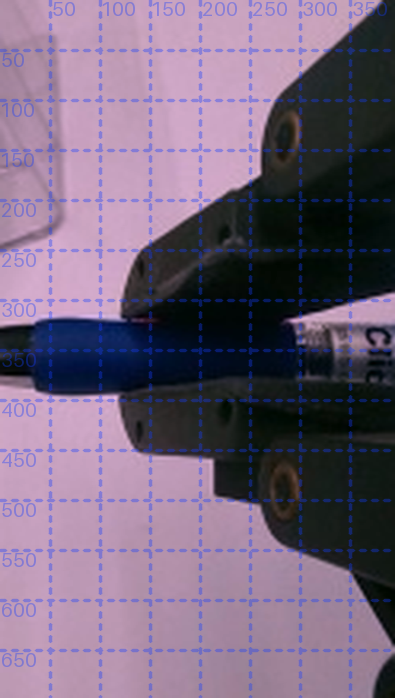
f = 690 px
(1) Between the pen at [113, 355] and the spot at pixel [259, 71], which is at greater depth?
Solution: the spot at pixel [259, 71]
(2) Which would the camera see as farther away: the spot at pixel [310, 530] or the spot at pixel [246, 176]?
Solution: the spot at pixel [246, 176]
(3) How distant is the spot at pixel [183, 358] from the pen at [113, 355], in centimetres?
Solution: 1.0 centimeters
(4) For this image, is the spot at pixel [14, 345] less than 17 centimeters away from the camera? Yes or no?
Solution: yes
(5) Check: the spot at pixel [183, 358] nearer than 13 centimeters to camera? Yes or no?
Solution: yes
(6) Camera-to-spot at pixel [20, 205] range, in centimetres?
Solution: 23.5 centimeters
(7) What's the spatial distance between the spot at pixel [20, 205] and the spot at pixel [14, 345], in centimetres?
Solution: 14.9 centimeters
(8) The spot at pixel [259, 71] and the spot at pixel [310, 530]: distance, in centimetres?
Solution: 22.6 centimeters
